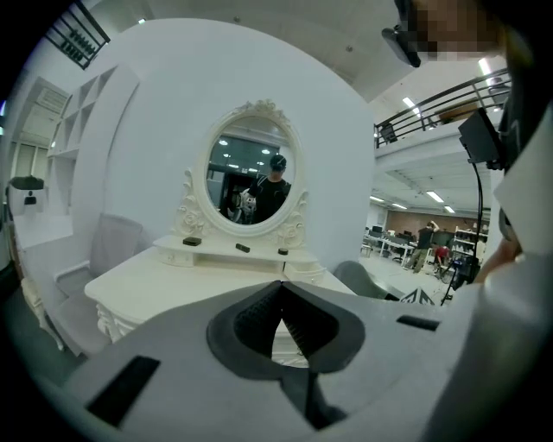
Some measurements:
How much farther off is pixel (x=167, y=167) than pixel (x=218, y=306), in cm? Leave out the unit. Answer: 44
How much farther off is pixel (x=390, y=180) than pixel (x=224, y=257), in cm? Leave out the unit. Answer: 250
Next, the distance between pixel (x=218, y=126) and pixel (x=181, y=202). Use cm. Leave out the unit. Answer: 41
